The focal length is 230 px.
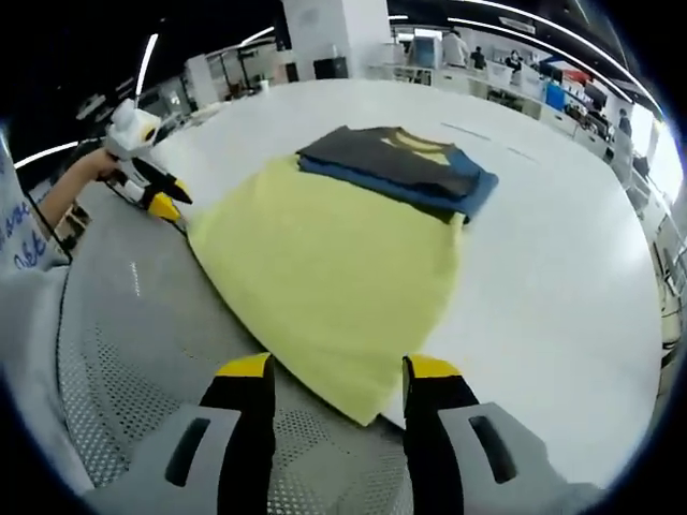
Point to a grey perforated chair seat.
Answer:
(140, 354)

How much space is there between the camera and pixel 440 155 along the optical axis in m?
0.35

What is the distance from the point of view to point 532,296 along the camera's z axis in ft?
0.57

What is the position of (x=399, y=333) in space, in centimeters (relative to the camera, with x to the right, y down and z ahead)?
(5.0, 6.2, 17.8)

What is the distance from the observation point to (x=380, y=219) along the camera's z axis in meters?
0.26

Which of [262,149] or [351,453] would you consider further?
[262,149]

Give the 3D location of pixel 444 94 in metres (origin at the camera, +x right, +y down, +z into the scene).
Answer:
(0.436, -0.682, 0.689)

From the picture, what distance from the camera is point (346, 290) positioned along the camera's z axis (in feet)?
0.69

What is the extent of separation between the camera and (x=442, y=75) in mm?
1535

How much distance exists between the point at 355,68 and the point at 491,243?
2.90m

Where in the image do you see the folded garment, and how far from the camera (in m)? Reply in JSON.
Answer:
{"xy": [403, 166], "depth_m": 0.324}

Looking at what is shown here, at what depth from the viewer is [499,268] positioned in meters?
0.20

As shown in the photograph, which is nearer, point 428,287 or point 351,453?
point 351,453

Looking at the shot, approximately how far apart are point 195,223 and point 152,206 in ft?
0.29

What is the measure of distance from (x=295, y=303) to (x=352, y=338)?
6.4 cm

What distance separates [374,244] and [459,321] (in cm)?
11.9

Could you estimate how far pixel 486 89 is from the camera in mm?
2746

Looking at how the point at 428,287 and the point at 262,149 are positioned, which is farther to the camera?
the point at 262,149

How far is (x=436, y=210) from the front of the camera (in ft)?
0.86
